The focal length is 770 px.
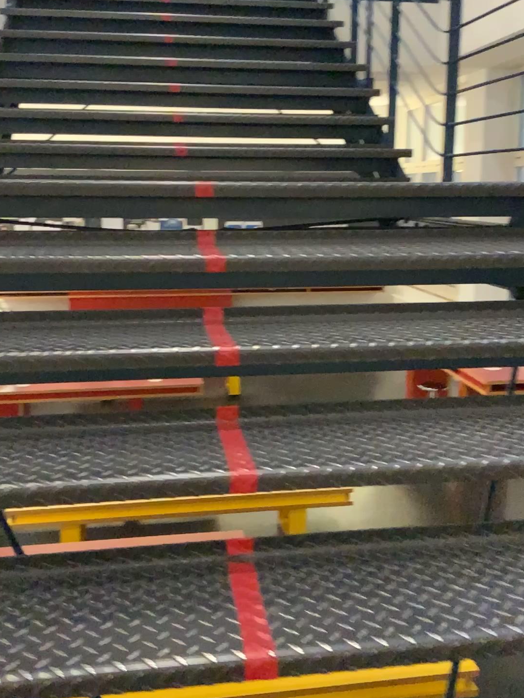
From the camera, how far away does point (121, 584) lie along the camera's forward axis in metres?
1.34

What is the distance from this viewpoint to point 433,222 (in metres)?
2.32

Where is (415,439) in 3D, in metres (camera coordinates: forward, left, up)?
(1.56, -0.31, -0.18)

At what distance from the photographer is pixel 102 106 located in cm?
406

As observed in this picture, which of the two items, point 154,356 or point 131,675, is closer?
point 131,675

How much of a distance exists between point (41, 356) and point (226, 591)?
0.65 metres

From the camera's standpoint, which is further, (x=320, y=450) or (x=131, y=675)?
(x=320, y=450)

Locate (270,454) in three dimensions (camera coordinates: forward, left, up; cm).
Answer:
(151, -2, -21)

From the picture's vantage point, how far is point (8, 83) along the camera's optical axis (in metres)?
4.20

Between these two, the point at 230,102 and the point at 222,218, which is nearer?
the point at 222,218

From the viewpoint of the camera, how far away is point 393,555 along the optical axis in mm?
1438

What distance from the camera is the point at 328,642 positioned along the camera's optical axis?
118 centimetres

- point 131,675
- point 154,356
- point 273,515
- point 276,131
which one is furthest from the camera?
point 276,131

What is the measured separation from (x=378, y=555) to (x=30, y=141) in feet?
9.51

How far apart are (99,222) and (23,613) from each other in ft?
3.96

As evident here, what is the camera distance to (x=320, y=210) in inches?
91.3

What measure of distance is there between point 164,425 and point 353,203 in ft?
3.49

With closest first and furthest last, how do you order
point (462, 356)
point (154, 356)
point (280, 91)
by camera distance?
point (154, 356) < point (462, 356) < point (280, 91)

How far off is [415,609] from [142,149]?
9.58 feet

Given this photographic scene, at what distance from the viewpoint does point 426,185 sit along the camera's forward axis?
245cm

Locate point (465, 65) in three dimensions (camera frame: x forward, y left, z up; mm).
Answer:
(3191, -853, 1185)

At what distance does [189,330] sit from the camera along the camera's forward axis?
180 cm

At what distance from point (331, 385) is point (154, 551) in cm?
60
